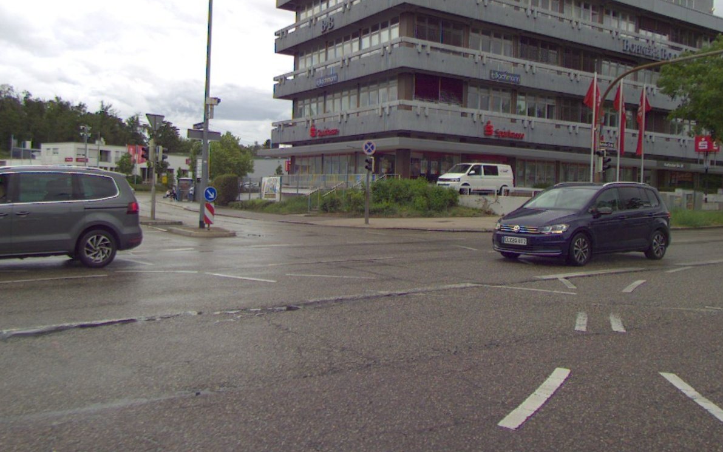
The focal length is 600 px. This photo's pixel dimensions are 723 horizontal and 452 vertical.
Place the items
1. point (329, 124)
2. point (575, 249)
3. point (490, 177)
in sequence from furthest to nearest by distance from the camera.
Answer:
point (329, 124) → point (490, 177) → point (575, 249)

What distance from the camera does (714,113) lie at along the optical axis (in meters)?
34.1

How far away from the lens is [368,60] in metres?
39.8

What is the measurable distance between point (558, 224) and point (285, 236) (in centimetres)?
691

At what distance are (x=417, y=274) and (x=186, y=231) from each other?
9.63m

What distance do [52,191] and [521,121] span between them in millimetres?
38827

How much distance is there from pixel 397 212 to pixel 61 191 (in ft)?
71.4

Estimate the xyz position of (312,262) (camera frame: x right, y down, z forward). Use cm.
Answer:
(-92, 64, 1104)

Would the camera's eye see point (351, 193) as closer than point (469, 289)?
No

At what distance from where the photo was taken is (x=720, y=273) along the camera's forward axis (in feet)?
36.2

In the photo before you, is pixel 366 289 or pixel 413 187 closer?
pixel 366 289

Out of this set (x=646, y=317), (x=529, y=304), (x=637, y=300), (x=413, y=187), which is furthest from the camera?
(x=413, y=187)

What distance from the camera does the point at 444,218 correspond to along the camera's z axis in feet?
87.1

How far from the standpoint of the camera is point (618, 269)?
36.5 feet

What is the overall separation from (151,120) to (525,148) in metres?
28.7

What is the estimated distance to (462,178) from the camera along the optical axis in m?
35.5

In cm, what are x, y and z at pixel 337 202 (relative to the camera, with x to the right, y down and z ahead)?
(-135, -123, 3195)

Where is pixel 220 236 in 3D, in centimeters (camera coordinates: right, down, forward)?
(-373, 28, 1547)

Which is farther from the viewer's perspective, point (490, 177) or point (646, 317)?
point (490, 177)

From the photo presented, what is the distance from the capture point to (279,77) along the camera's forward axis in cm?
4993

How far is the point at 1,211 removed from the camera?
30.2 ft

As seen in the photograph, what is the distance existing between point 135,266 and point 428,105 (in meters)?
32.9

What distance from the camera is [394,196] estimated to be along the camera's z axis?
32.7 metres
